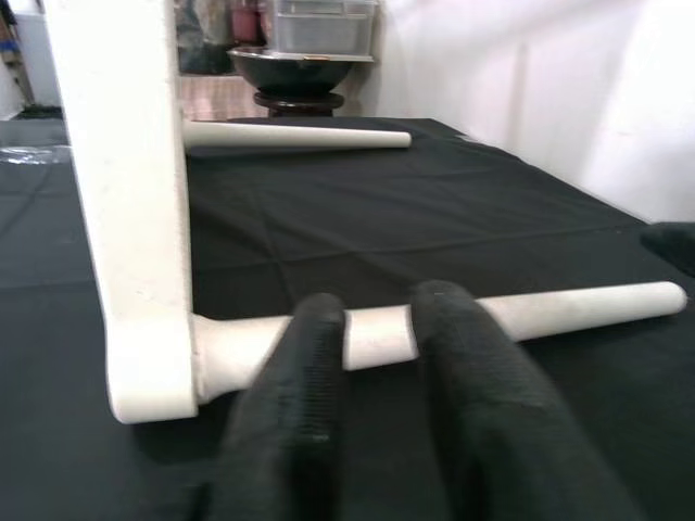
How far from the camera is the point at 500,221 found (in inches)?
20.67

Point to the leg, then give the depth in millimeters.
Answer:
[564, 308], 289 millimeters

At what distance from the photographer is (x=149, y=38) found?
0.15 meters

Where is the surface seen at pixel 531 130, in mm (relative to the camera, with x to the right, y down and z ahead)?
(316, -216, 765)

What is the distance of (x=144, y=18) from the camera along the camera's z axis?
0.15 meters

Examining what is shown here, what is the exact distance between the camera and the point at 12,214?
1.427 ft

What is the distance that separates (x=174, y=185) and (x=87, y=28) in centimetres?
5.9

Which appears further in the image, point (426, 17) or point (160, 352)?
point (426, 17)

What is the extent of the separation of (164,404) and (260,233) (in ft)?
0.85

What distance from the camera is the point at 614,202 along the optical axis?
626mm

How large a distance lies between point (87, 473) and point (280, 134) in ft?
1.85

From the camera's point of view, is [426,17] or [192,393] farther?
[426,17]

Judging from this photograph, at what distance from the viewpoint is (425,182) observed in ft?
2.08

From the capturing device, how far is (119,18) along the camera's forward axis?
146 mm

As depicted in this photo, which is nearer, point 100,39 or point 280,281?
point 100,39

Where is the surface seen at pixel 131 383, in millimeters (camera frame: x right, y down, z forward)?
(-97, 58, 195)

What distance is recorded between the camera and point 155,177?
0.570 ft

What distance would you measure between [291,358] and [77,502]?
0.19 metres
